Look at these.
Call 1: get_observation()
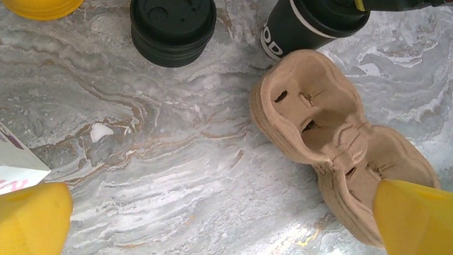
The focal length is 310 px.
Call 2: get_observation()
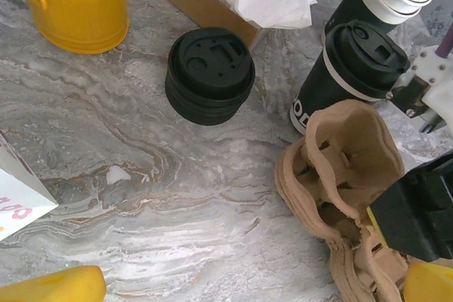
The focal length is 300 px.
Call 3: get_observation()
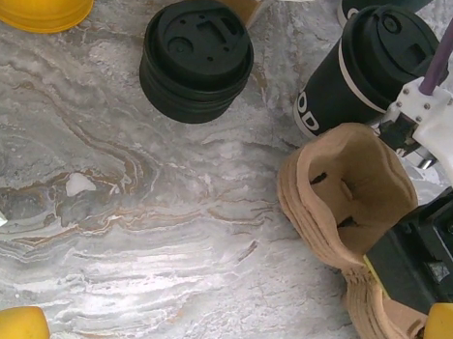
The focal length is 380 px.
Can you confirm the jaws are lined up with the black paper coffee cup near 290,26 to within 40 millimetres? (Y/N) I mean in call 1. N
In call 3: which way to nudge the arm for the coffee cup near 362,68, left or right Pretty sure it's right.
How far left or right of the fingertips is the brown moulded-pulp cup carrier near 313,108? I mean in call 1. Around 108 millimetres right.
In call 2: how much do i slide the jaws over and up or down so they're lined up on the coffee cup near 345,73 You'd go 86 millimetres right and 32 millimetres up.
